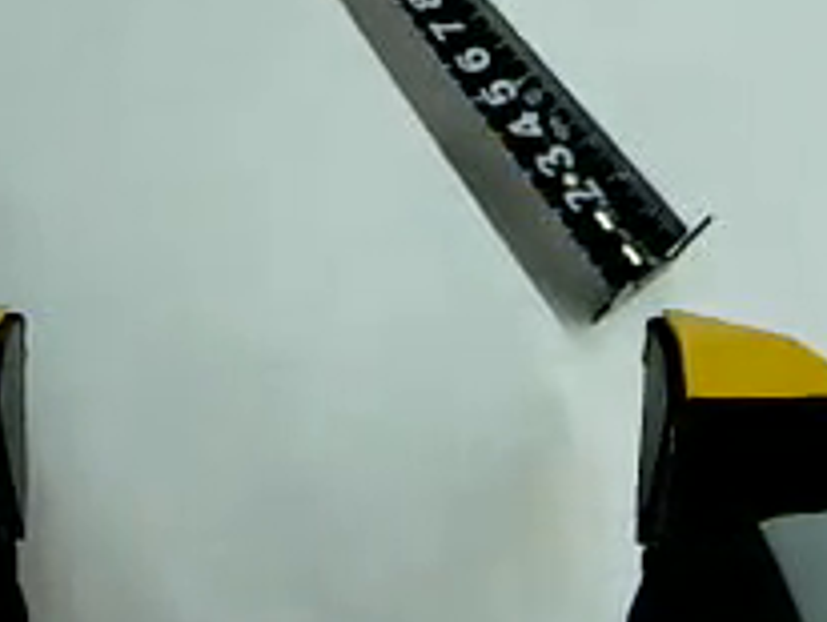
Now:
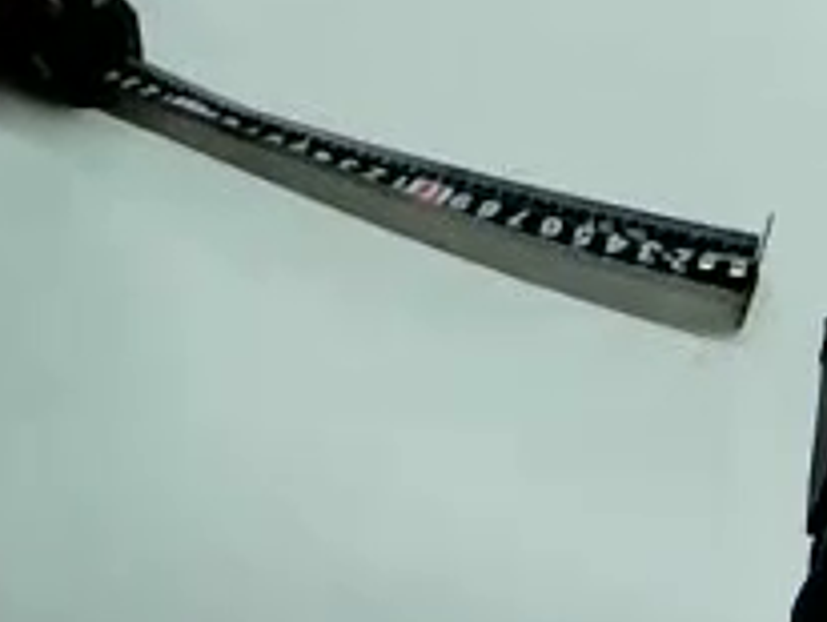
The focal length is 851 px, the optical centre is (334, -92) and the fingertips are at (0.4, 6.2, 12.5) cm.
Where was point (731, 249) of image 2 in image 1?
[644, 223]
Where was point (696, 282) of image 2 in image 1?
[574, 237]
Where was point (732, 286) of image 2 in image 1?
[611, 270]
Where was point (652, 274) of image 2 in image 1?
[535, 191]
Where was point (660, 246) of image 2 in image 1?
[571, 161]
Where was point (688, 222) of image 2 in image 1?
[623, 157]
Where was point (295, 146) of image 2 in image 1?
out of view
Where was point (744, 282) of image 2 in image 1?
[632, 273]
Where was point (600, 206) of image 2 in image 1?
[543, 72]
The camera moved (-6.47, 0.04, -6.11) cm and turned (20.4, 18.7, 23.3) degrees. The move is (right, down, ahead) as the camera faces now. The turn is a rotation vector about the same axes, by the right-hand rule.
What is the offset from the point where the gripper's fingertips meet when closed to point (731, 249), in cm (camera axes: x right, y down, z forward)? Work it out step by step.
Same point in image 1: (644, 223)
Lens distortion: too large to triangulate
Estimated depth ≈ 20.1 cm
Right of the camera ≈ 10.8 cm
Down from the camera ≈ 9.3 cm
From the fingertips = (right, down, depth) − fingertips = (10.8, 9.3, 20.1) − (0.4, 6.2, 12.5) = (10.4, 3.1, 7.6) cm
If I closed now, would that point be between the fingertips? no
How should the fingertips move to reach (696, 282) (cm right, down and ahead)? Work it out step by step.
Same point in image 1: (574, 237)
Lens distortion: too large to triangulate
Estimated depth ≈ 19.5 cm
Right of the camera ≈ 9.6 cm
Down from the camera ≈ 9.9 cm
From the fingertips = (right, down, depth) − fingertips = (9.6, 9.9, 19.5) − (0.4, 6.2, 12.5) = (9.2, 3.7, 7.0) cm
If I closed now, would that point be between the fingertips? no
